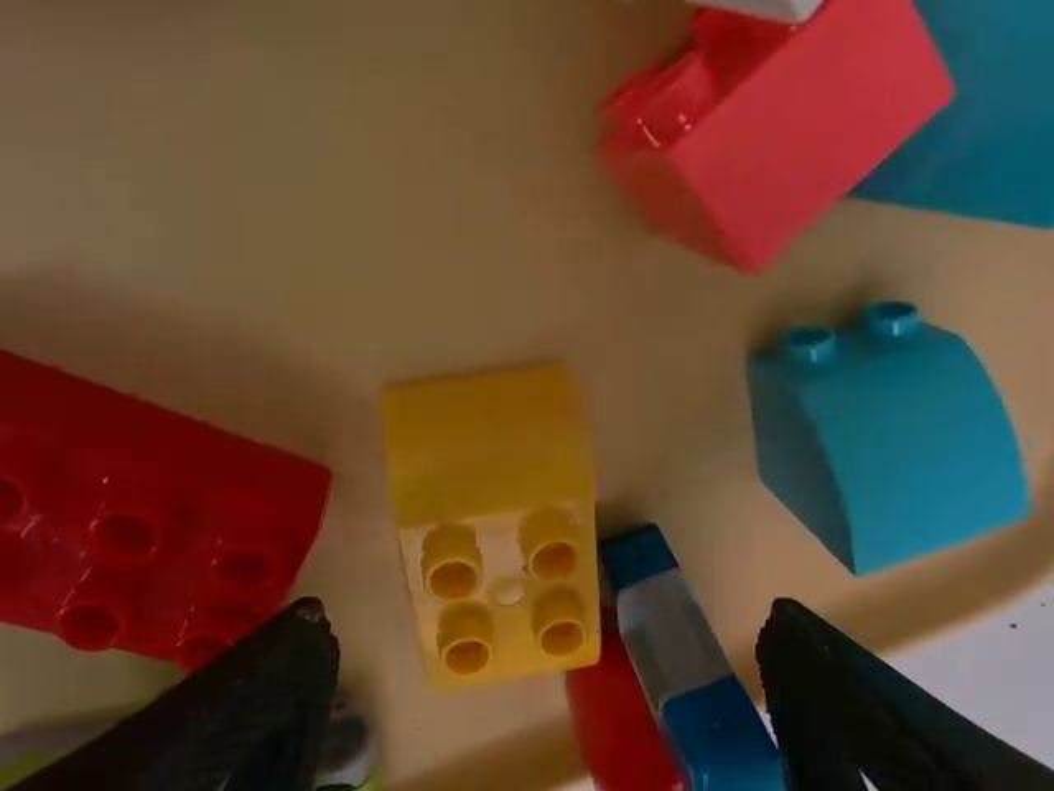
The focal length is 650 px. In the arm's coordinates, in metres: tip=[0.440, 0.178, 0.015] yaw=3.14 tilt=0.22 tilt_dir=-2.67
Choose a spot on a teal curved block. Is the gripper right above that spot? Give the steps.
Teal curved block: at (890, 437)
Going straight down, the gripper lands at: (531, 590)
Offset right in the picture ~ 0.059 m
Offset up in the picture ~ 0.023 m
Picture right, in the arm's axes = (cos(yaw), sin(yaw)) = (cos(3.14), sin(3.14)) = (-1.000, 0.002)
Picture up, in the arm's axes = (-sin(yaw), cos(yaw)) = (-0.002, -1.000)
Move = offset right * picture right + offset up * picture up = 0.059 * (-1.000, 0.002) + 0.023 * (-0.002, -1.000) = (-0.059, -0.023) m
Goal = tip + move = (0.440, 0.178) + (-0.059, -0.023) = (0.381, 0.155) m
Length of the move = sqrt((-0.059)**2 + (-0.023)**2) = 0.063 m
Lined up (within 0.02 m)? 0.063 >= 0.02, so no
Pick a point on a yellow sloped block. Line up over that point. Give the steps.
Yellow sloped block: at (493, 518)
Going straight down, the gripper lands at: (531, 590)
Offset right in the picture ~ -0.006 m
Offset up in the picture ~ 0.015 m
Picture right, in the arm's axes = (cos(yaw), sin(yaw)) = (cos(3.14), sin(3.14)) = (-1.000, 0.002)
Picture up, in the arm's axes = (-sin(yaw), cos(yaw)) = (-0.002, -1.000)
Move = offset right * picture right + offset up * picture up = -0.006 * (-1.000, 0.002) + 0.015 * (-0.002, -1.000) = (0.006, -0.015) m
Goal = tip + move = (0.440, 0.178) + (0.006, -0.015) = (0.446, 0.163) m
Length of the move = sqrt(0.006**2 + (-0.015)**2) = 0.016 m
Lined up before moving (within 0.02 m)? 0.016 < 0.02, so yes
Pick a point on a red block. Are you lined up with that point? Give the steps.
Red block: at (149, 511)
Going straight down, the gripper lands at: (531, 590)
Offset right in the picture ~ -0.055 m
Offset up in the picture ~ 0.020 m
Picture right, in the arm's axes = (cos(yaw), sin(yaw)) = (cos(3.14), sin(3.14)) = (-1.000, 0.002)
Picture up, in the arm's axes = (-sin(yaw), cos(yaw)) = (-0.002, -1.000)
Move = offset right * picture right + offset up * picture up = -0.055 * (-1.000, 0.002) + 0.020 * (-0.002, -1.000) = (0.055, -0.020) m
Goal = tip + move = (0.440, 0.178) + (0.055, -0.020) = (0.495, 0.158) m
Length of the move = sqrt(0.055**2 + (-0.020)**2) = 0.059 m
Lined up (within 0.02 m)? 0.059 >= 0.02, so no
